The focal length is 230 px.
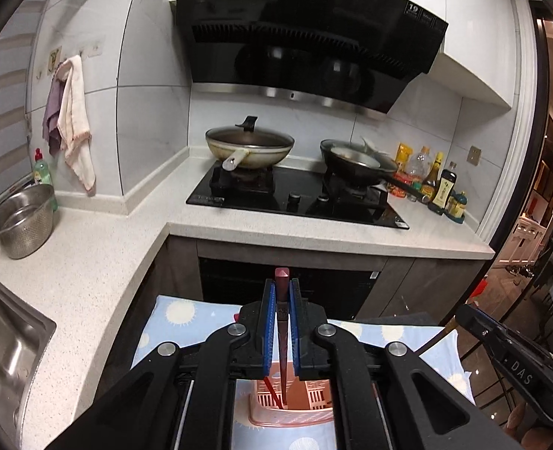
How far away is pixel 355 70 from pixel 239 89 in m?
0.49

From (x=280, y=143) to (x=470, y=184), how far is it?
1.02 meters

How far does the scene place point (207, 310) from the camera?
16.13 inches

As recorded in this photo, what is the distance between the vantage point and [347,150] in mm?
861

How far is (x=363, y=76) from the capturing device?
738 millimetres

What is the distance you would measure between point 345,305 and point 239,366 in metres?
0.82

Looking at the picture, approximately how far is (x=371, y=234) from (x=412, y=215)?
34.5 cm

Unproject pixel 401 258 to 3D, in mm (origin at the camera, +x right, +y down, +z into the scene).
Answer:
(417, 111, 677)

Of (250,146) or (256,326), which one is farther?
(250,146)

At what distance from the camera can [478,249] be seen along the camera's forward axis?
69.1 centimetres

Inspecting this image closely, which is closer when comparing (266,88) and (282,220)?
(282,220)

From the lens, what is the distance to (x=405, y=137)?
3.317 feet

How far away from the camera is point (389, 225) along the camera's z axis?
0.72 meters

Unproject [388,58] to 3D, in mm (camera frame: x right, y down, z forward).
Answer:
(398, -599, 586)

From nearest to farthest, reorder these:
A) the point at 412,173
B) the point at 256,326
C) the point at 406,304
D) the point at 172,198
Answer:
the point at 256,326
the point at 172,198
the point at 406,304
the point at 412,173

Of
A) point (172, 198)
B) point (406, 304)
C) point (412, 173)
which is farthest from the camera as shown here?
point (412, 173)

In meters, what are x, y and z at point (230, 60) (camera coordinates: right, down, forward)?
(-0.187, -0.648, 0.719)

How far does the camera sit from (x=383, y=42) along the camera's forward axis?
0.51m

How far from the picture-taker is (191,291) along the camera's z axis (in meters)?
0.73

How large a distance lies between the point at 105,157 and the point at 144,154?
0.16 meters

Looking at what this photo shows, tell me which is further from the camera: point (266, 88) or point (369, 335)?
point (266, 88)

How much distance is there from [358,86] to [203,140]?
0.76m

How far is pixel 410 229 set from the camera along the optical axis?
2.408 feet
